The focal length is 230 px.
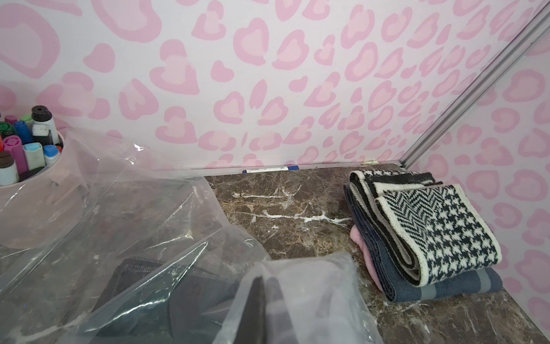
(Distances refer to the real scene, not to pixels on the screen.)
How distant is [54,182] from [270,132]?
34.2cm

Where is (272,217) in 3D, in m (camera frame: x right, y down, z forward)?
(-0.005, 0.079, 0.448)

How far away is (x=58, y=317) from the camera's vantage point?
0.843ft

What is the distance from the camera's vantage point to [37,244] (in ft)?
0.938

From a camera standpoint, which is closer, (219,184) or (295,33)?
(295,33)

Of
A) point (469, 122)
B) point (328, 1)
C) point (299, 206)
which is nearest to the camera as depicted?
point (328, 1)

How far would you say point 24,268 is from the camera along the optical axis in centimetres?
27.0

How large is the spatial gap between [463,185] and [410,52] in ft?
1.434

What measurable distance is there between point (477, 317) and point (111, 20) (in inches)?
29.78

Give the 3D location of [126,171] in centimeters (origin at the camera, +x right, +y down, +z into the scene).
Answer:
(-25.8, -0.1, 39.6)

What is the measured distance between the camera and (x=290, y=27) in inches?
13.50

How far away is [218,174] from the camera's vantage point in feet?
1.535

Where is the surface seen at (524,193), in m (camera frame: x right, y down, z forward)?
(0.606, 0.046, 0.594)

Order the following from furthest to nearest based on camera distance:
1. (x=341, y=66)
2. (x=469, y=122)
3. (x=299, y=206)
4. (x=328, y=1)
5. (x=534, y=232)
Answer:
(x=469, y=122) → (x=534, y=232) → (x=299, y=206) → (x=341, y=66) → (x=328, y=1)

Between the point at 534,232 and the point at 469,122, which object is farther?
the point at 469,122

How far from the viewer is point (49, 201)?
0.253 m

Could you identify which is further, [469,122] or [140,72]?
[469,122]

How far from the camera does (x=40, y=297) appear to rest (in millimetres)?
261

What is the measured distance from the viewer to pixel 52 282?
0.892 ft

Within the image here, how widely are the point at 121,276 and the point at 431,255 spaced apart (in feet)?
1.492

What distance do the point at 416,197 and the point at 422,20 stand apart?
0.310 metres

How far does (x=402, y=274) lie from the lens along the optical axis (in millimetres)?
408

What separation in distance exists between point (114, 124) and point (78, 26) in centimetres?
13.1
